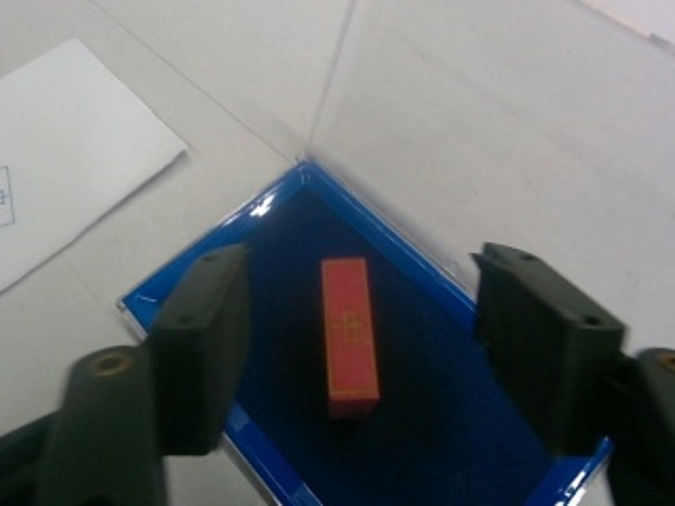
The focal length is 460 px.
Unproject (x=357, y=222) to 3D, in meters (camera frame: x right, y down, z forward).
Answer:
(0.007, -0.011, 0.160)

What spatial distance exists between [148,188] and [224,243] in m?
0.054

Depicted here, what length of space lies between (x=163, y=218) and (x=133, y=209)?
1.3 cm

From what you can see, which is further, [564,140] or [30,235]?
[564,140]

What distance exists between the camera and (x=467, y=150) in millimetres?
194

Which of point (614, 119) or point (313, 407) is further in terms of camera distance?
point (614, 119)

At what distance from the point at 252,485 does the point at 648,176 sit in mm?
191

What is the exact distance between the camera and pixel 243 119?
201 mm

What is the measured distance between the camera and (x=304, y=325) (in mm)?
144

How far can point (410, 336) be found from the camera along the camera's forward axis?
143 mm

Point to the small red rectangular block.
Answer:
(346, 336)

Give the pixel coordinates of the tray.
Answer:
(281, 241)

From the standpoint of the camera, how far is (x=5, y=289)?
0.538 feet

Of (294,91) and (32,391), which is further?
(294,91)

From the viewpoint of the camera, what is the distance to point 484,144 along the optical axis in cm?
19.6

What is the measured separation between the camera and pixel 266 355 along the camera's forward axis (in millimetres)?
140

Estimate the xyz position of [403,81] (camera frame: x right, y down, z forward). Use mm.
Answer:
(30, -79, 212)

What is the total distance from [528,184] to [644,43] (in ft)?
0.365

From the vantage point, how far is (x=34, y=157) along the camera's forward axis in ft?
0.623
